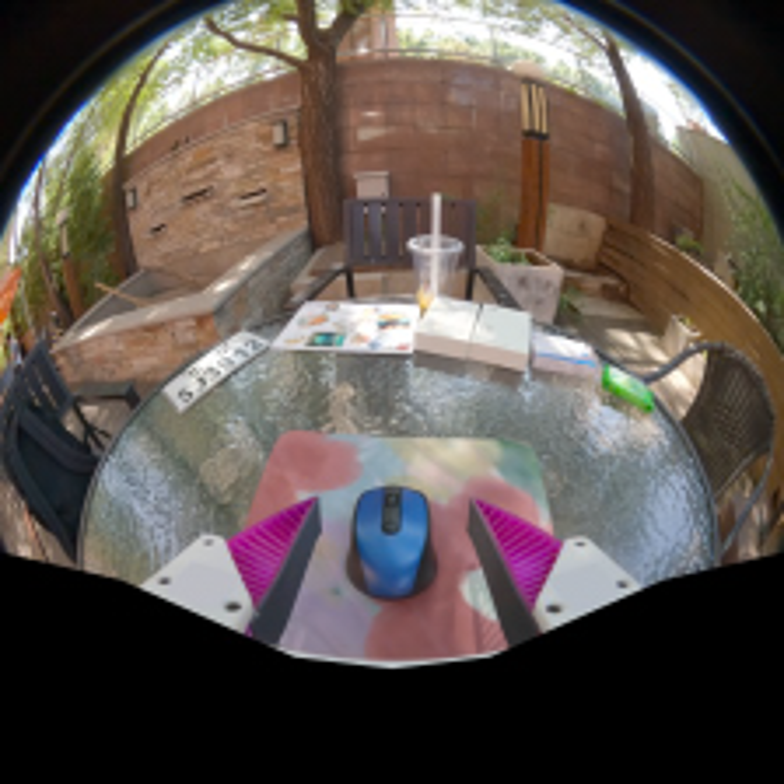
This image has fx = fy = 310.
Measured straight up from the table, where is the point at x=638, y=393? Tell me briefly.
The point at x=638, y=393 is 1.6 cm above the table.

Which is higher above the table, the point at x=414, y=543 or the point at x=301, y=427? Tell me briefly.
The one that's higher is the point at x=414, y=543.

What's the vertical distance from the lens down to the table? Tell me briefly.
The camera is 23.0 cm above the table.

